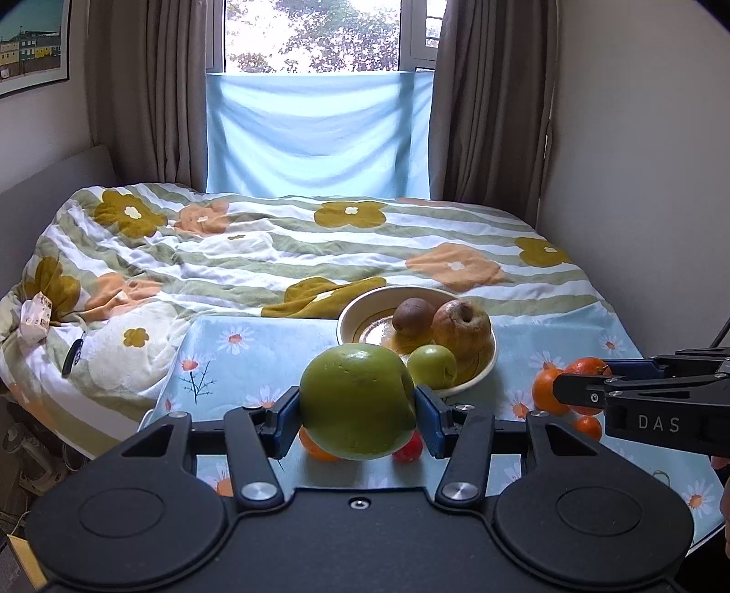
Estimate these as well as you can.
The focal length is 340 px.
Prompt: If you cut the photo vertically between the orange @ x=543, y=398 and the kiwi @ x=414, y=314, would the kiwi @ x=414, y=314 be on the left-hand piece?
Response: yes

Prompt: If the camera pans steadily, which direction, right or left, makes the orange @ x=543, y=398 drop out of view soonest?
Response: left

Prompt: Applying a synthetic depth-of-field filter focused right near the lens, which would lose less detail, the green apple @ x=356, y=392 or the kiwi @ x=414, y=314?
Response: the green apple

